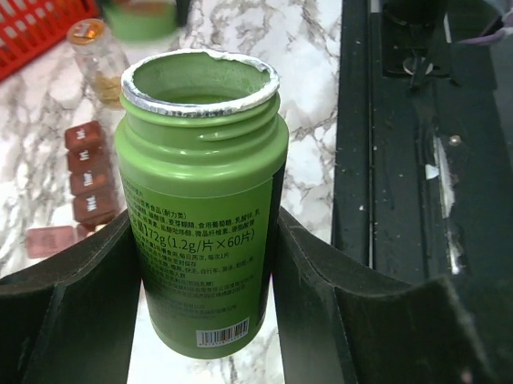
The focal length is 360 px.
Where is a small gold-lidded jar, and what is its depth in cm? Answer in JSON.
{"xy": [100, 58], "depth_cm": 35.9}
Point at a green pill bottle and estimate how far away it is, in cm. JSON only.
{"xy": [201, 140], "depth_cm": 8.2}
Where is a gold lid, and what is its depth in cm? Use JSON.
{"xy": [87, 31], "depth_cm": 35.0}
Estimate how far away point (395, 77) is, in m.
0.398
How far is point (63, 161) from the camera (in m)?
0.393
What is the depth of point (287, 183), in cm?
34.9
